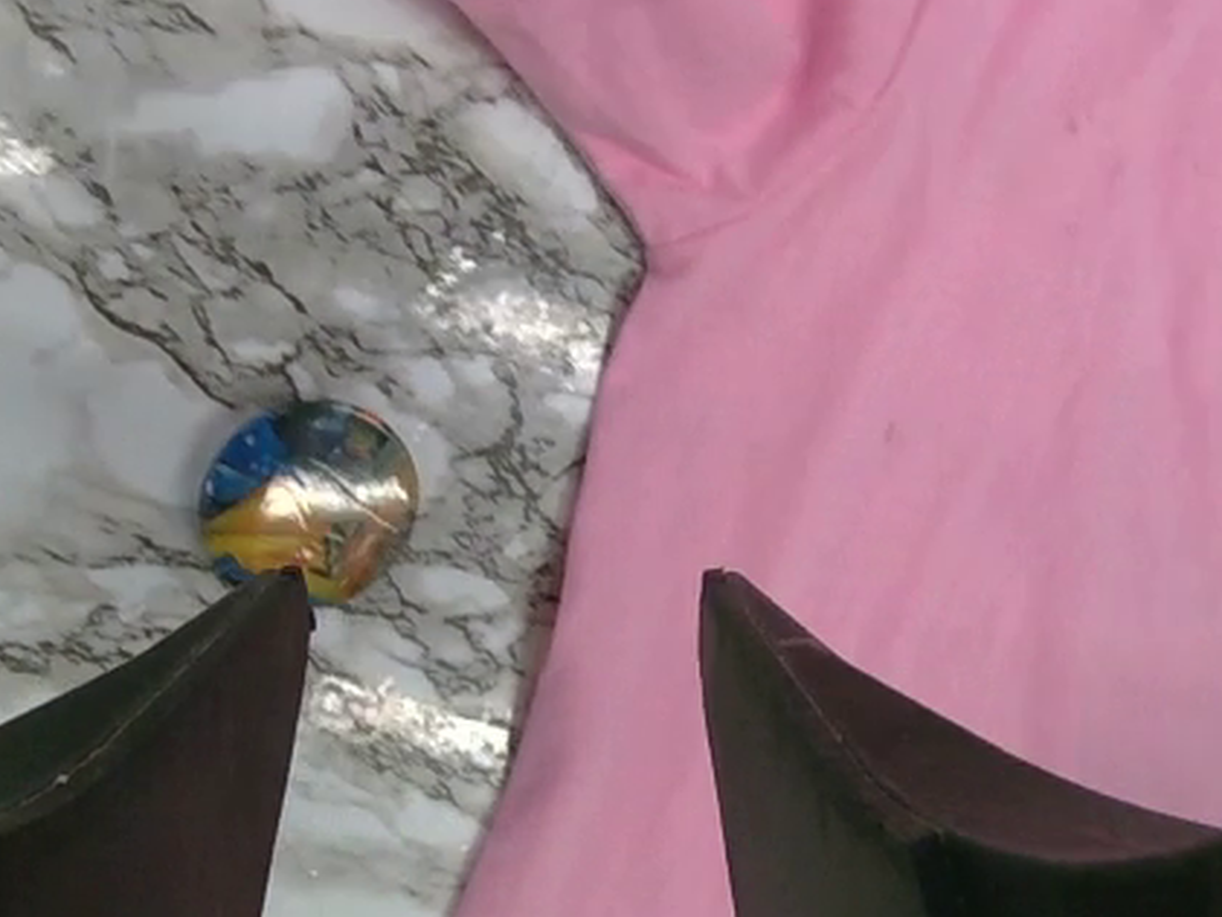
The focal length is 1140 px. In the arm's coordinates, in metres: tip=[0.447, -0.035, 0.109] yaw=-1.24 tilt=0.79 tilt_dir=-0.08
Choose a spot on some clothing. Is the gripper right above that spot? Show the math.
Clothing: pixel (1014, 85)
Going straight down, the gripper lands at: (356, 483)
Error right in the picture ≈ 0.163 m
Error up in the picture ≈ 0.086 m
Picture right, in the arm's axes = (cos(yaw), sin(yaw)) = (cos(-1.24), sin(-1.24)) = (0.325, -0.946)
Picture up, in the arm's axes = (-sin(yaw), cos(yaw)) = (0.946, 0.325)
Move = error right × picture right + error up × picture up = 0.163 × (0.325, -0.946) + 0.086 × (0.946, 0.325) = (0.134, -0.126) m
New position = tip + move = (0.447, -0.035) + (0.134, -0.126) = (0.581, -0.161) m
Length of the move = √(0.134² + (-0.126)²) = 0.184 m
Lined up (within 0.02 m)? 0.184 ≥ 0.02, so no
